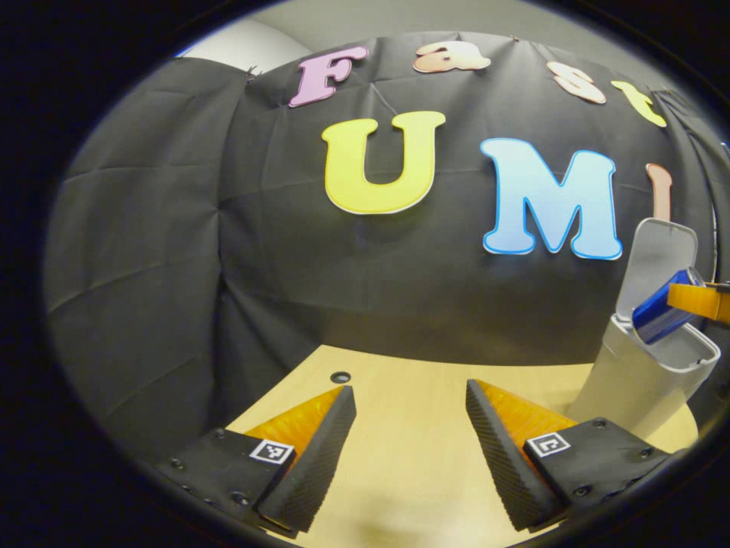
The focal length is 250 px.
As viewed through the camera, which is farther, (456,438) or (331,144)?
(331,144)

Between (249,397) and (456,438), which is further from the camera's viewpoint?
(249,397)

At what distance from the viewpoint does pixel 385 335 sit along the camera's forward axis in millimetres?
647

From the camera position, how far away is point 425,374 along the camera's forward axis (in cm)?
62.7

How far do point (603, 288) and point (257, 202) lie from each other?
1.09 metres

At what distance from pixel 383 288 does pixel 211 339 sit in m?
0.74

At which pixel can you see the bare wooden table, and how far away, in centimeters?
(412, 457), 34.9 centimeters

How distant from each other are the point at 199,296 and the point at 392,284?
0.73 m

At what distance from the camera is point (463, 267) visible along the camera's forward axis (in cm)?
54.7

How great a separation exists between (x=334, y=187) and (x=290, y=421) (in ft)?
2.09

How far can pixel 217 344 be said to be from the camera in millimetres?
836

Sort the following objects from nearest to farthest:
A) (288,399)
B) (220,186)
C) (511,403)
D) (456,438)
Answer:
(511,403), (456,438), (288,399), (220,186)

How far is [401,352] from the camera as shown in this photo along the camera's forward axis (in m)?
0.64

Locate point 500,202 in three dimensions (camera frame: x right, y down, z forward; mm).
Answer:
(310, -196, 481)

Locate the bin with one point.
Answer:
(640,381)

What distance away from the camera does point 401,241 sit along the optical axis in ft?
1.95

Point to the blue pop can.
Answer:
(661, 311)

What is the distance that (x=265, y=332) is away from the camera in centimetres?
79.9

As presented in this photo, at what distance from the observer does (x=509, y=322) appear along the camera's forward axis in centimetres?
52.2

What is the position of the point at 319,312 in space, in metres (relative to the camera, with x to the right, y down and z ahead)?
(-0.136, 0.127, 0.705)
